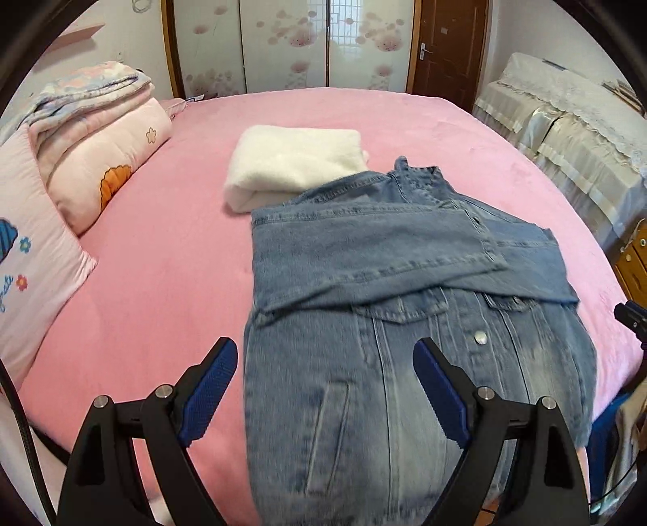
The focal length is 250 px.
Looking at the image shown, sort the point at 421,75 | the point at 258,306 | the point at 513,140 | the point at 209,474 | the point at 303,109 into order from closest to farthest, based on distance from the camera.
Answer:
the point at 209,474 < the point at 258,306 < the point at 303,109 < the point at 513,140 < the point at 421,75

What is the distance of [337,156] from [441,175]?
0.242m

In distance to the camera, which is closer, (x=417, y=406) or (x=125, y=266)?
(x=417, y=406)

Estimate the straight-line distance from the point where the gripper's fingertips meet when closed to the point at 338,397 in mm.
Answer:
147

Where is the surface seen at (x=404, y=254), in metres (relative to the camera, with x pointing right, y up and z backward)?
(0.131, 0.033, -0.381)

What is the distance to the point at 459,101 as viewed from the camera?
2.096 m

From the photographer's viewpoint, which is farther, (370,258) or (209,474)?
(370,258)

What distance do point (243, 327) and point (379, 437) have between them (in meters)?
0.200

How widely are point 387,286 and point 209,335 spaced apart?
0.797ft

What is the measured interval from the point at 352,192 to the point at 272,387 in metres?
0.322

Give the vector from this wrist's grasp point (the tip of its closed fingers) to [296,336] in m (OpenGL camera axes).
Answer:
(-0.030, -0.037, -0.151)

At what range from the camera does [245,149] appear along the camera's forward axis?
44.4cm

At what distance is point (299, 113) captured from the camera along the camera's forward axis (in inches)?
34.49

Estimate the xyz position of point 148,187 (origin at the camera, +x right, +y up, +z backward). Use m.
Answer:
(-0.450, 0.226, -0.500)

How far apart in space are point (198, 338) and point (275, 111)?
1005 millimetres

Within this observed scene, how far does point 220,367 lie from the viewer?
0.298 feet

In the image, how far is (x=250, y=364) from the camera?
0.840 ft

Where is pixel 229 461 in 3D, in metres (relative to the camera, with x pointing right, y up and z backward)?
(-0.094, -0.189, -0.189)

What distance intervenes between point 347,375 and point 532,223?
2.099 feet

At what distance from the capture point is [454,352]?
283mm

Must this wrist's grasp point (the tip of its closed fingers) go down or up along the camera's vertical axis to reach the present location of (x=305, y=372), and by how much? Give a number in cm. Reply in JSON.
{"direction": "down", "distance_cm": 7.1}

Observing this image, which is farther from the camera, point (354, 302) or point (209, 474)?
point (354, 302)

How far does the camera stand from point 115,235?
384 millimetres

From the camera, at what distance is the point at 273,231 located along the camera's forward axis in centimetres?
39.5

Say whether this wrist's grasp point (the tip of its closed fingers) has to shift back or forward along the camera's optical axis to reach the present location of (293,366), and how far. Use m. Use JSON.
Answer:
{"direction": "forward", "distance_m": 0.130}

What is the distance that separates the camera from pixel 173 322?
282mm

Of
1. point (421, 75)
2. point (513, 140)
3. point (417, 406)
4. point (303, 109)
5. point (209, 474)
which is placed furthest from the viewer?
point (421, 75)
